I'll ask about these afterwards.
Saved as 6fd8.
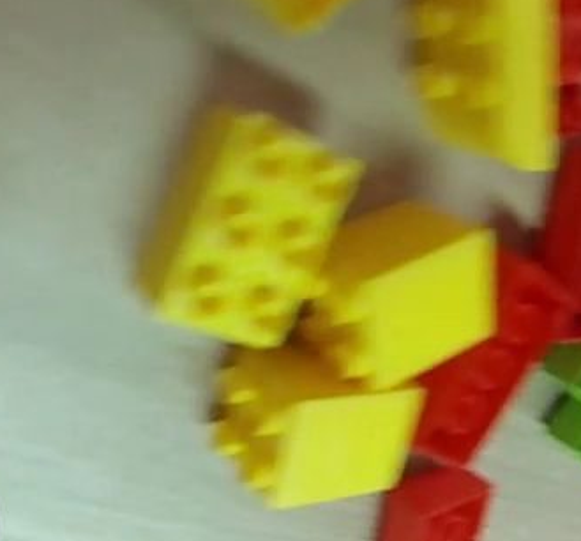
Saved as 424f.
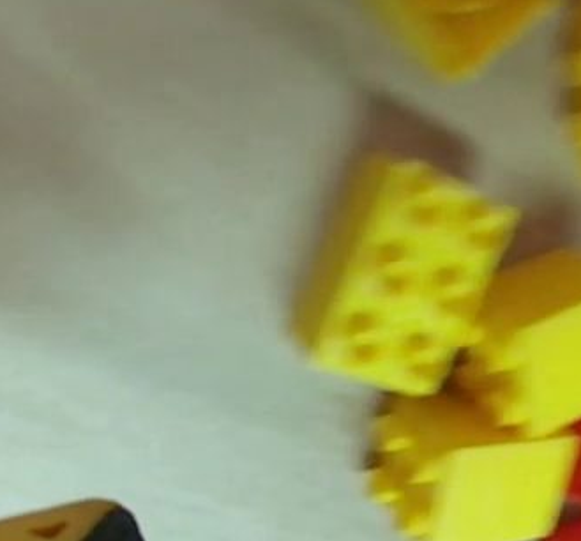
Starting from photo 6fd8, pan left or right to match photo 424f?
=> left
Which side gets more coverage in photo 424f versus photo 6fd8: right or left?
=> left
